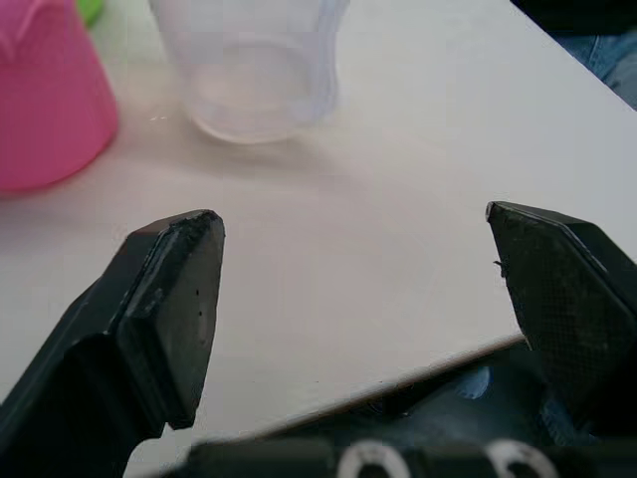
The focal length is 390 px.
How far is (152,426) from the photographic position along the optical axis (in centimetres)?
6.1

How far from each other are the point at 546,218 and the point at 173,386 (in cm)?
7.4

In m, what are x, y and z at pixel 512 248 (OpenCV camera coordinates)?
(0.043, 0.003, 0.085)

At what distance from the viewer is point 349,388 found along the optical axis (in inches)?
5.90

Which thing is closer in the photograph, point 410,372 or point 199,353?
point 199,353

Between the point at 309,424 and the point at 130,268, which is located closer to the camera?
the point at 130,268

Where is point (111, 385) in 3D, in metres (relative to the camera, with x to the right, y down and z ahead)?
(-0.030, 0.022, 0.057)

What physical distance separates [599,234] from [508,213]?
0.073 feet

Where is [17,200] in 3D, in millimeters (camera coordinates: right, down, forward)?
(-148, -17, 191)

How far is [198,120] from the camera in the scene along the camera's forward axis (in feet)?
0.719

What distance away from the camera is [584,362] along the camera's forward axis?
6.2cm

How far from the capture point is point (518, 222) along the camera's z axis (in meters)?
0.083

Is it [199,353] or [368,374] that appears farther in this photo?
[368,374]

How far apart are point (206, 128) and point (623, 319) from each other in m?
0.207

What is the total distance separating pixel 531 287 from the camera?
77mm

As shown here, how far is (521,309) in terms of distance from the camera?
0.267 ft

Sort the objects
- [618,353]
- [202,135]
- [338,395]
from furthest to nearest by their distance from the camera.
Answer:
[202,135] → [338,395] → [618,353]

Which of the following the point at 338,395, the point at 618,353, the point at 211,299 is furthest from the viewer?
the point at 338,395

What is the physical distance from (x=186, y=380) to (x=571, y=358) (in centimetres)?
6.6

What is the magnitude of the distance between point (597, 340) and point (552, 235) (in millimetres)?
20

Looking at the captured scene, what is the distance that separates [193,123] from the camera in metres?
0.221

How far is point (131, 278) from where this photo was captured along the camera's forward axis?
0.197ft

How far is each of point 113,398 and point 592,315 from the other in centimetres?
7.5
